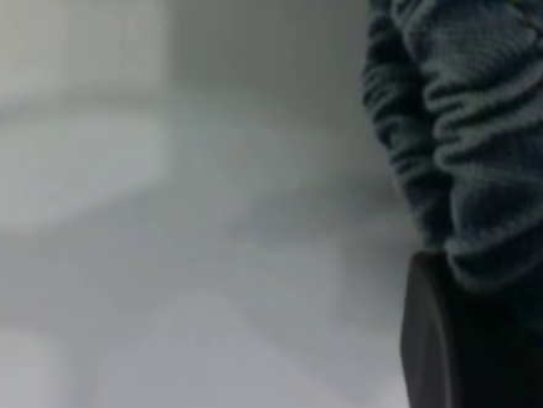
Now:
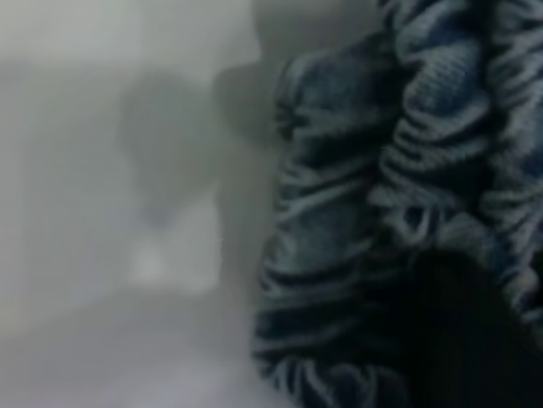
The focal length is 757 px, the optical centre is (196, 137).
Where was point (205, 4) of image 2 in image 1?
out of view
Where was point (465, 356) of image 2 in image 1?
on the gripper
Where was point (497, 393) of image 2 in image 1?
on the gripper
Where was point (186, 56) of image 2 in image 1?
out of view
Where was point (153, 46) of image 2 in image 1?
out of view
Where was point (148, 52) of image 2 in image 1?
out of view
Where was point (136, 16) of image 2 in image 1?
out of view
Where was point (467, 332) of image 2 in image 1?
on the gripper
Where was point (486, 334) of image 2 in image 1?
on the gripper
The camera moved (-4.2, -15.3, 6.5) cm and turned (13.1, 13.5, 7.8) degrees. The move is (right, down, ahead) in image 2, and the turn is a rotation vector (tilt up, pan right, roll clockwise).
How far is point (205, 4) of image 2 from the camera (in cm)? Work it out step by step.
Match in image 1: out of view, so can't triangulate
Depth by eye: about 21.5 cm
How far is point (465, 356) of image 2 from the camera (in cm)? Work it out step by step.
Match in image 1: it moves with the camera, so can't triangulate
Depth by eye: about 9.7 cm
